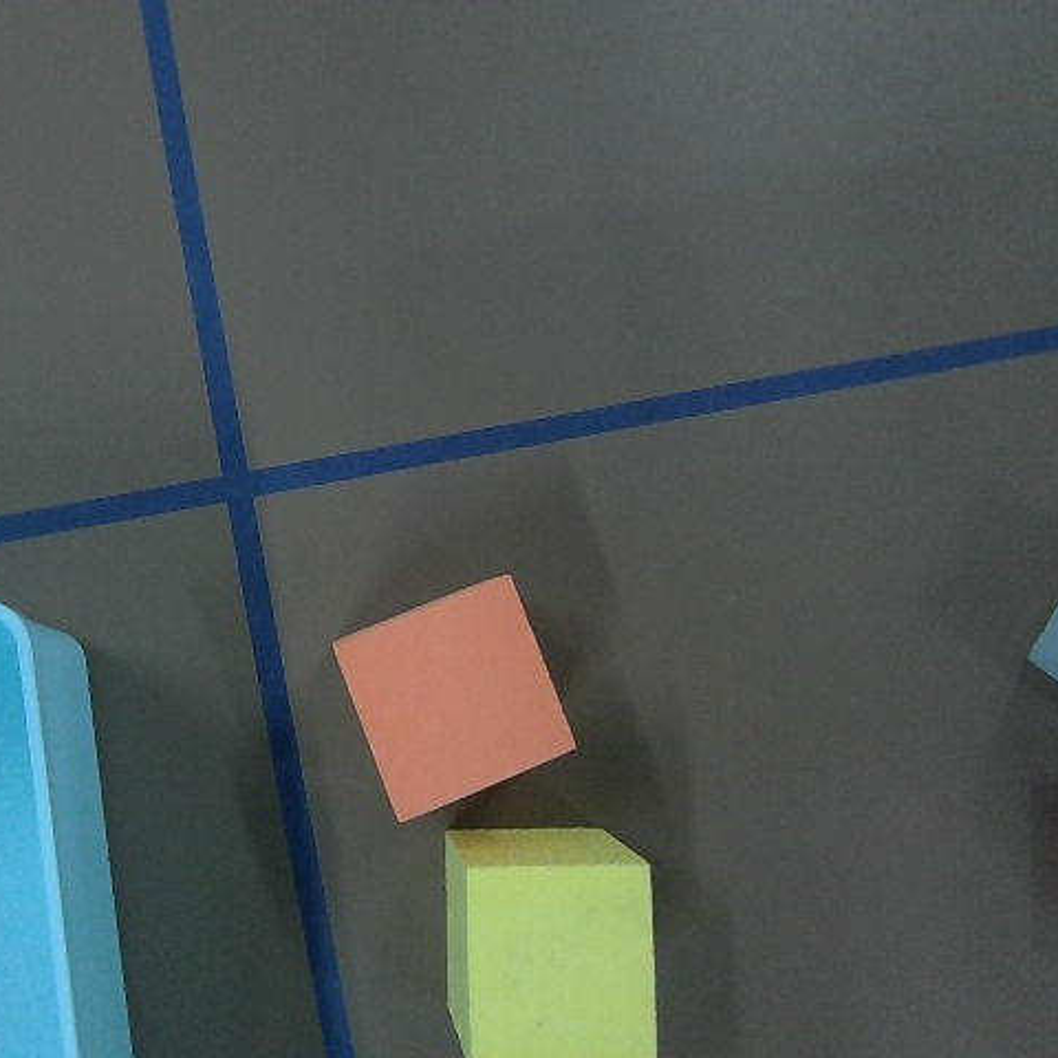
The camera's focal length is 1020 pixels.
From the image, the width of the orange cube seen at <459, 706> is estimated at 0.062 metres.
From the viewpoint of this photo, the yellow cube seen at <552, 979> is 0.326 metres away.
